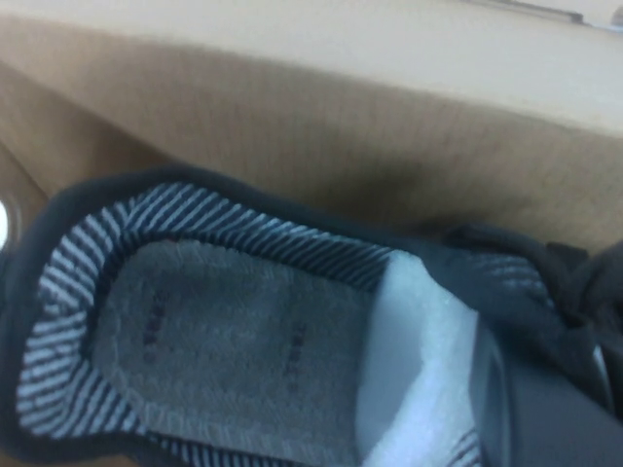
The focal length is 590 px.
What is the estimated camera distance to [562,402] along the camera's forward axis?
8.3 centimetres

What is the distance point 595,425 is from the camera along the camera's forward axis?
77mm

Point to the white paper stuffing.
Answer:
(419,361)

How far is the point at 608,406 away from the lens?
8.3cm

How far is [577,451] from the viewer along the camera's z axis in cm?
7.2

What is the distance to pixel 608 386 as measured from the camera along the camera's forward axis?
0.087 metres

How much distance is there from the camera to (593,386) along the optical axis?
0.087m

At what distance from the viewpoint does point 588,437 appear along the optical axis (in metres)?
0.075

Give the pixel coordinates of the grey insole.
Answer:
(225, 332)

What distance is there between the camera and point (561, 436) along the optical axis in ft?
0.247
